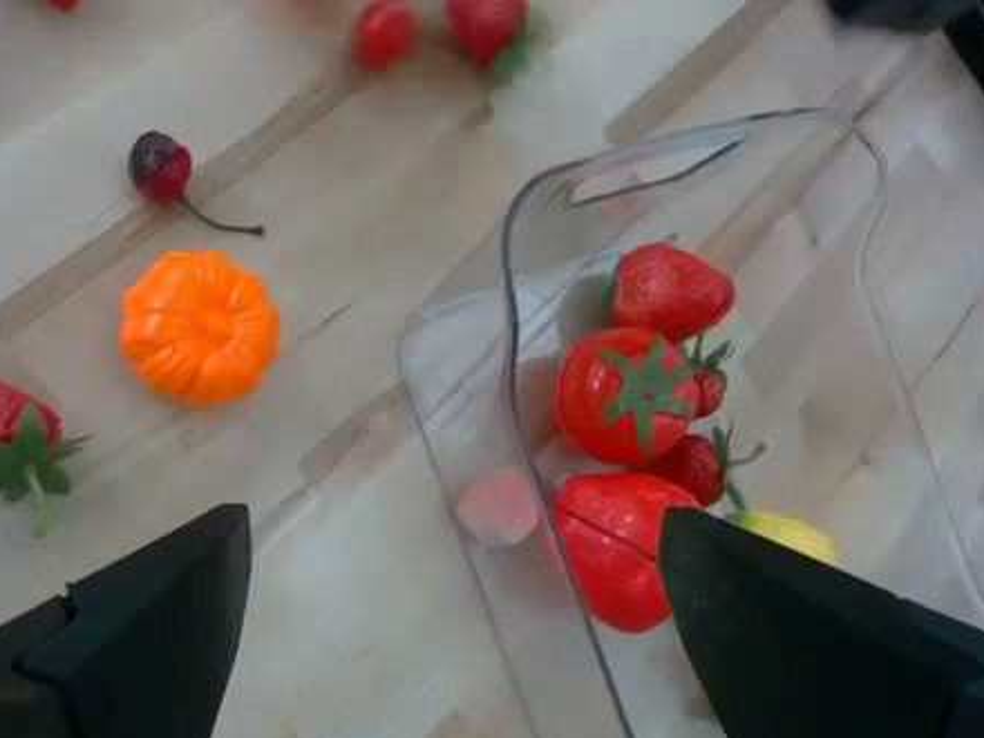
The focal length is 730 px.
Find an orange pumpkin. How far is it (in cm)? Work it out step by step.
Position in the image: (200, 311)
Endpoints: (135, 286), (265, 373)
Size in pixels = √((265 - 135)² + (373 - 286)²) = 156 px
Physical size ≈ 4.9 cm
Distance from the camera = focal length · physical size / size in pixels = 730 · 4.9 / 156 = 22.9 cm
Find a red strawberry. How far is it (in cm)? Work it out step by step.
Position in the image: (672, 294)
Endpoints: (616, 276), (727, 310)
Size in pixels = √((727 - 616)² + (310 - 276)²) = 116 px
Physical size ≈ 4.8 cm
Distance from the camera = focal length · physical size / size in pixels = 730 · 4.8 / 116 = 30.2 cm
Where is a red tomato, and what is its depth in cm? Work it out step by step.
Position in the image: (627, 392)
Endpoints: (574, 445), (674, 345)
Size in pixels = √((674 - 574)² + (445 - 345)²) = 141 px
Physical size ≈ 5.4 cm
Distance from the camera = focal length · physical size / size in pixels = 730 · 5.4 / 141 = 28.0 cm
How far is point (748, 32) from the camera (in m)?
0.396
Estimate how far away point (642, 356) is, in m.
0.276
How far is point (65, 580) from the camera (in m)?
0.239
